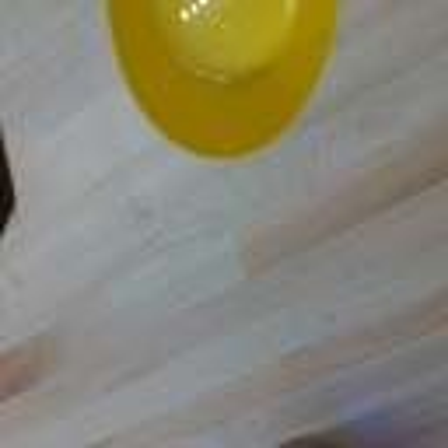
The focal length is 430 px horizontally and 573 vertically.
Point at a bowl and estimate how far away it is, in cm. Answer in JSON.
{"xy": [218, 78], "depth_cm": 26.9}
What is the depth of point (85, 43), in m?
0.263
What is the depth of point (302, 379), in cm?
38.4
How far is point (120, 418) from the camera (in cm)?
40.7
